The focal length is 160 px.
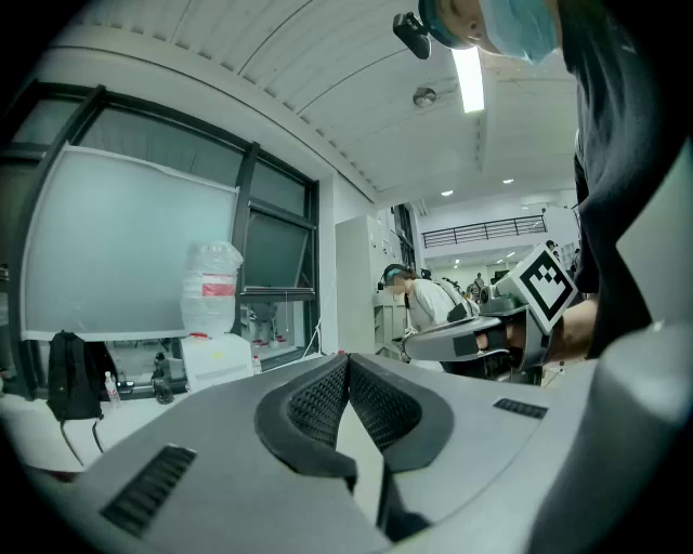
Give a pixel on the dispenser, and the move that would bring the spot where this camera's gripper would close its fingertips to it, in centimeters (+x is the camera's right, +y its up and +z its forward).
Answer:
(218, 358), offset (-59.1, -32.1, 47.0)

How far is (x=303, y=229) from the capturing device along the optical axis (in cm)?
203.1

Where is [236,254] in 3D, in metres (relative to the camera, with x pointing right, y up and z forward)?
(-0.569, 0.111, 0.746)

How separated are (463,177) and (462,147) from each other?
633mm

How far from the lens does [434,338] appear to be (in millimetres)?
143

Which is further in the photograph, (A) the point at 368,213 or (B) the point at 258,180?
(A) the point at 368,213

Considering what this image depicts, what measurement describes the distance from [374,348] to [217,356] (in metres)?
1.333

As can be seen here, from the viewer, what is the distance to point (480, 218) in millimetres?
4615

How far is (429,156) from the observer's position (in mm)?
2102

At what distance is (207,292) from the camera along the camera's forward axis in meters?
0.612

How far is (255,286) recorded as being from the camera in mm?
1386

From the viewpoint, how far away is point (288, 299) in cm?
165.4

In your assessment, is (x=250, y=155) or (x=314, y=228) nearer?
(x=250, y=155)

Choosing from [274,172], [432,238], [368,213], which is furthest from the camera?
[432,238]

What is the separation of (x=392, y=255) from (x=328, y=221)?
973mm

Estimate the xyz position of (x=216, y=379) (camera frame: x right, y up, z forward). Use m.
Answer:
(-0.614, -0.484, 0.567)

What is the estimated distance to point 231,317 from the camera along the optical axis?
74.1cm

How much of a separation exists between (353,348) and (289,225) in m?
1.588
